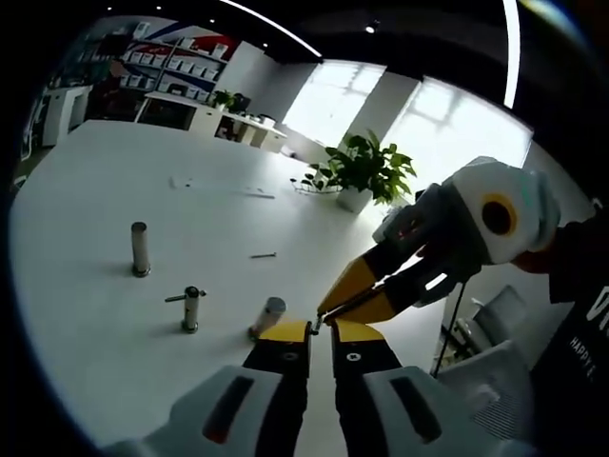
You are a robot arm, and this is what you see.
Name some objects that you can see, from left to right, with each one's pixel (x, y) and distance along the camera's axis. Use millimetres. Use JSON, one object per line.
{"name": "metal cylinder", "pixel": [189, 324], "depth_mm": 155}
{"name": "green potted plant", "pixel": [223, 99], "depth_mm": 2453}
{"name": "metal cylinder", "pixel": [274, 308], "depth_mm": 175}
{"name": "green potted plant", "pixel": [363, 171], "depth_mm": 789}

